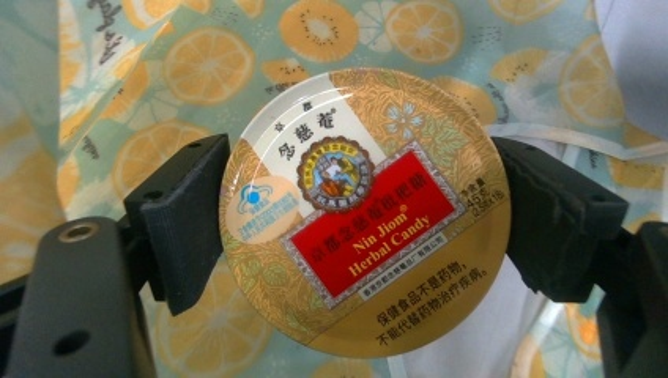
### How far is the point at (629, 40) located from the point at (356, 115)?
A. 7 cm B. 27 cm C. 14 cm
B

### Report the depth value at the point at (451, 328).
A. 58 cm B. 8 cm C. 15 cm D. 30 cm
B

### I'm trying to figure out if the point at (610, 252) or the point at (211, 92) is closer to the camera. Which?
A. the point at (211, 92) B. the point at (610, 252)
B

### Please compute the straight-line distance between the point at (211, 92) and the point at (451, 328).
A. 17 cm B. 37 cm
A

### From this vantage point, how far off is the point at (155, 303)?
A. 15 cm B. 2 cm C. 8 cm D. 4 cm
A

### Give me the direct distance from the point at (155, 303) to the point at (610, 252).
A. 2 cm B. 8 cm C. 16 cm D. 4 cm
C

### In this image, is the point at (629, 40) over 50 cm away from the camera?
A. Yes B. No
B

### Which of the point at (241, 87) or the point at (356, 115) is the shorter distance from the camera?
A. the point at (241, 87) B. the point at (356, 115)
B

